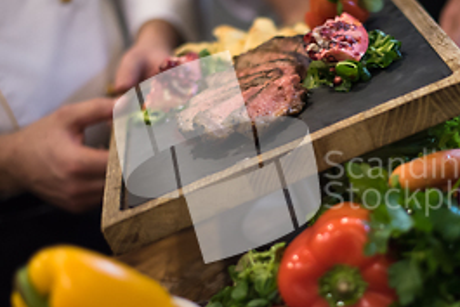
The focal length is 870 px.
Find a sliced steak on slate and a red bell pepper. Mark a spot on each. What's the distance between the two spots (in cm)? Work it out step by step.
Sliced steak on slate: pixel (254, 94), depth: about 75.5 cm
Red bell pepper: pixel (335, 274), depth: about 61.6 cm
Difference in the image plane: about 15.5 cm
Depth difference = 75.5 - 61.6 = 13.9 cm
Total distance = sqrt(difference in the image plane^2 + depth difference^2) = sqrt(15.5^2 + 13.9^2) = 20.8 cm
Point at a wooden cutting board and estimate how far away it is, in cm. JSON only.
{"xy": [328, 120], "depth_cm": 71.0}
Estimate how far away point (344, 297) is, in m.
0.613
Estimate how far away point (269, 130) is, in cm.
72.2
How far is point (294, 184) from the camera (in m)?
0.714
